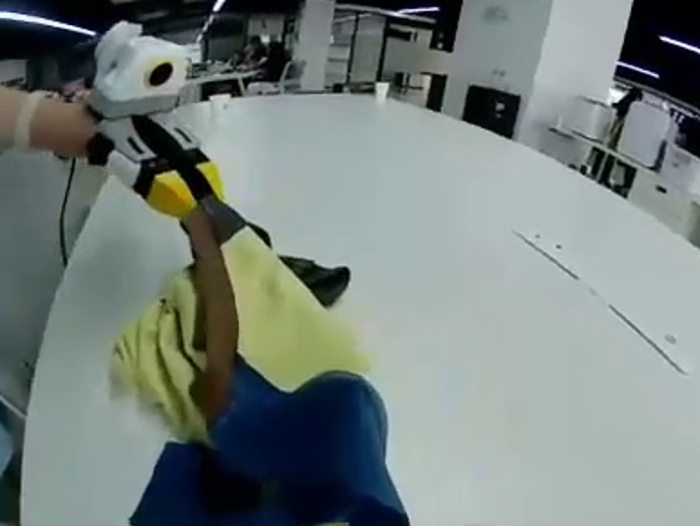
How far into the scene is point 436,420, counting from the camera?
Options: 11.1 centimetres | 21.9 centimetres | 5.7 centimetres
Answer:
21.9 centimetres
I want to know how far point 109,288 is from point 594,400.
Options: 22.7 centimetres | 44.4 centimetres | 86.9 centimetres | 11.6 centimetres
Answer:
44.4 centimetres
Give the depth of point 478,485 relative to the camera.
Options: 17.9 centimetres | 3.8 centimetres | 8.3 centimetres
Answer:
17.9 centimetres
